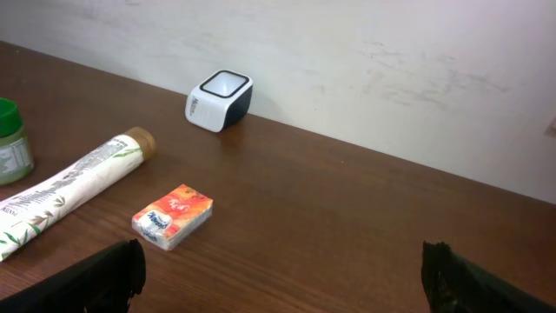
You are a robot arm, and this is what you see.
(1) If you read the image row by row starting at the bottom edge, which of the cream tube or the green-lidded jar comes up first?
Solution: the cream tube
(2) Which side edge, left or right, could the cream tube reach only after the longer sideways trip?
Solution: right
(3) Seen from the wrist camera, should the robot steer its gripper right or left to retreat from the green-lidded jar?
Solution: right
